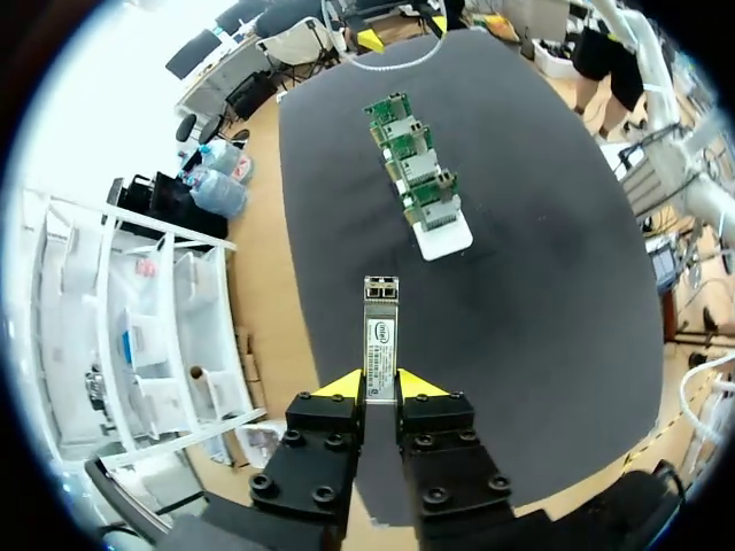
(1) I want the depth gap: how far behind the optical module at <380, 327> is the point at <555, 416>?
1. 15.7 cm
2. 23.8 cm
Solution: 1
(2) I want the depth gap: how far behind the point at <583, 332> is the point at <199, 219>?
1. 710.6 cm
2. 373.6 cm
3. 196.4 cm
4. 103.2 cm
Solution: 4
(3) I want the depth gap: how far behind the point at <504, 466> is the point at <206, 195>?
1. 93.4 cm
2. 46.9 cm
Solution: 1
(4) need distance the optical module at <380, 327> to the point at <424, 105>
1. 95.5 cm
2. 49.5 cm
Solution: 2
